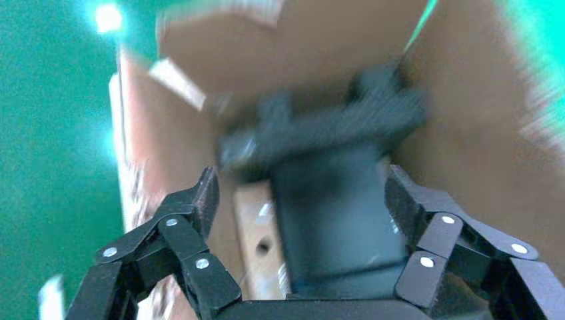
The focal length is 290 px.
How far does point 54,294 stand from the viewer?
432 millimetres

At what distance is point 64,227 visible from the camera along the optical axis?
1.443 feet

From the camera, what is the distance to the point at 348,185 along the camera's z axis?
418mm

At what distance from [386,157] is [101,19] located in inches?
19.56

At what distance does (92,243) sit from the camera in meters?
0.435

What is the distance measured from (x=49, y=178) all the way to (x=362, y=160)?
18.91 inches

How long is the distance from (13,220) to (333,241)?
1.615ft

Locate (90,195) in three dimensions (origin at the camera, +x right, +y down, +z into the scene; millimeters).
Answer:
(-294, 48, 441)

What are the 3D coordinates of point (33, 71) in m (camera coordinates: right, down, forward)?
(-0.403, -0.149, 0.465)

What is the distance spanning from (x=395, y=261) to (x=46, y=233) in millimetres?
521

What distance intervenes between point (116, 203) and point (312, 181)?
299 millimetres

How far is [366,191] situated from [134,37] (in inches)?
16.85

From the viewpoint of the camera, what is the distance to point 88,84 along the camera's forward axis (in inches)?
17.87

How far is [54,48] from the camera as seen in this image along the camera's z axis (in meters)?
0.464

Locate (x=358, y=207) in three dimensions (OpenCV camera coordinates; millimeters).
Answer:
(107, 63, 414)

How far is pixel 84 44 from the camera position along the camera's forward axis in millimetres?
460

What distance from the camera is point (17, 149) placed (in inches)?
17.97

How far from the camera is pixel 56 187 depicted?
1.464ft
